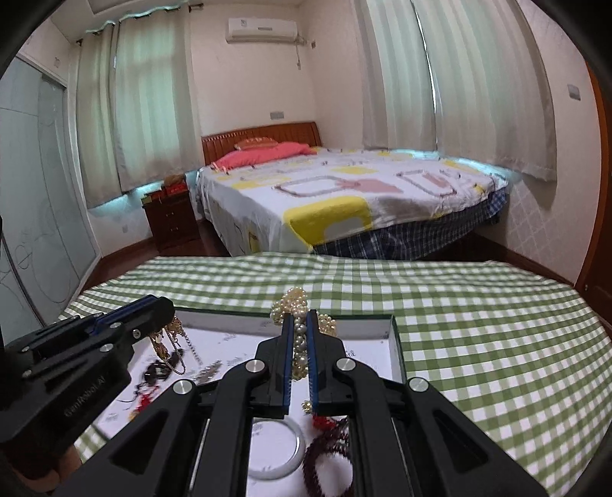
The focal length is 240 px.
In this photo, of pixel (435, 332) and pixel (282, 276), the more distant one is pixel (282, 276).
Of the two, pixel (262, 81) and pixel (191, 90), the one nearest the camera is pixel (191, 90).
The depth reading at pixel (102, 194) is 162.5 centimeters.
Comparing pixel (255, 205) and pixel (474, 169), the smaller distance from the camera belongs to pixel (255, 205).
